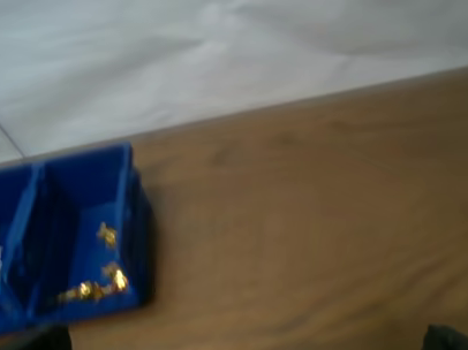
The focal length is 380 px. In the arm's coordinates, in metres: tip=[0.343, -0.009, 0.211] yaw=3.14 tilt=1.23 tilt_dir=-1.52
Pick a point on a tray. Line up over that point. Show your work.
Tray: pixel (134, 183)
Spot straight below the gripper: below the image
Gap right in the image ≈ -0.152 m
Gap up in the image ≈ 0.243 m
Image right, in the arm's axes = (cos(yaw), sin(yaw)) = (cos(3.14), sin(3.14)) = (-1.000, 0.002)
Image up, in the arm's axes = (-sin(yaw), cos(yaw)) = (-0.002, -1.000)
Move = gap right * image right + gap up * image up = -0.152 * (-1.000, 0.002) + 0.243 * (-0.002, -1.000) = (0.152, -0.243) m
Target = tip + move = (0.343, -0.009) + (0.152, -0.243) = (0.495, -0.252) m
Length of the move = sqrt(0.152^2 + (-0.243)^2) = 0.287 m
Lined up before moving (within 0.02 m)? 0.287 >= 0.02, so no
